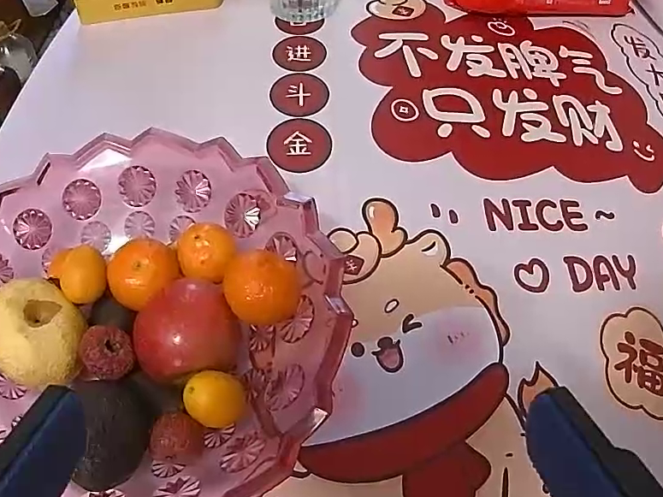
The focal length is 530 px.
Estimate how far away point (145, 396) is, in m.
0.28
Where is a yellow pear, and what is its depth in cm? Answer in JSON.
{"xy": [32, 331], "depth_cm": 27.5}
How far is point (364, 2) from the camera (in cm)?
58.3
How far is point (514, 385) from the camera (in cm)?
32.2
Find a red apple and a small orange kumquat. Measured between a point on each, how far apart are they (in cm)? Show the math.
Red apple: at (186, 331), depth ≈ 27.9 cm
Small orange kumquat: at (215, 399), depth ≈ 27.1 cm
Gap in the image plane ≈ 3.9 cm
Depth gap = 27.9 - 27.1 = 0.8 cm
Distance = √(gap in the image plane² + depth gap²) = √(3.9² + 0.8²) = 4.0 cm
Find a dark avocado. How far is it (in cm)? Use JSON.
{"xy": [112, 438], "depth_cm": 23.3}
